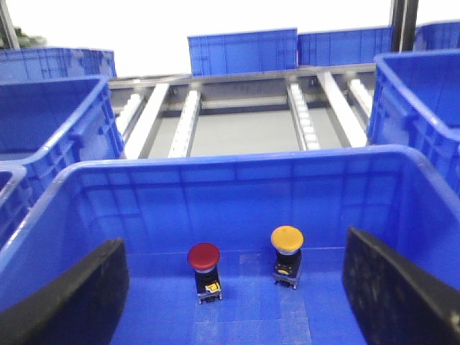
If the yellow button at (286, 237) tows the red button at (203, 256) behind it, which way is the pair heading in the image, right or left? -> right
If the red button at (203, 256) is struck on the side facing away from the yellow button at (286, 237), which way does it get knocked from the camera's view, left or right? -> right
